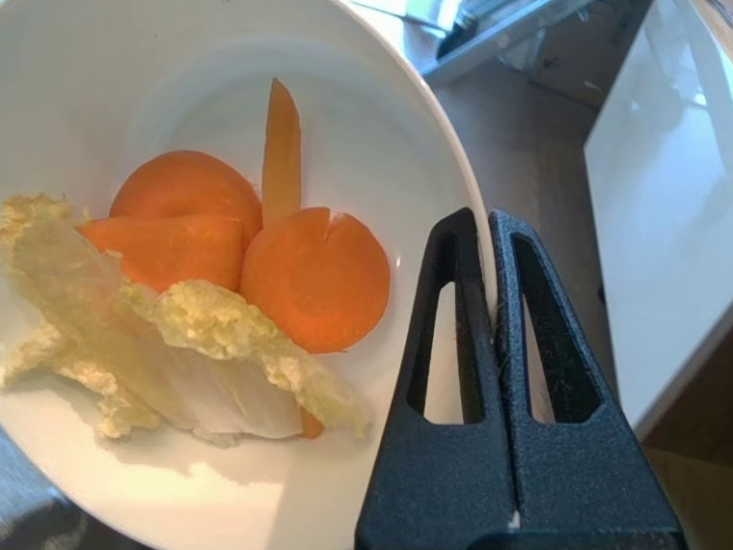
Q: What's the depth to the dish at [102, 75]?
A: 0.152m
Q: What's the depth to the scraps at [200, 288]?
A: 0.151m
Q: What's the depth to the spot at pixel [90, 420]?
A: 0.161m
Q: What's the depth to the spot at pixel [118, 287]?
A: 0.158m
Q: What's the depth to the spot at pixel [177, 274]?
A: 0.157m
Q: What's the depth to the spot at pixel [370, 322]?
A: 0.162m
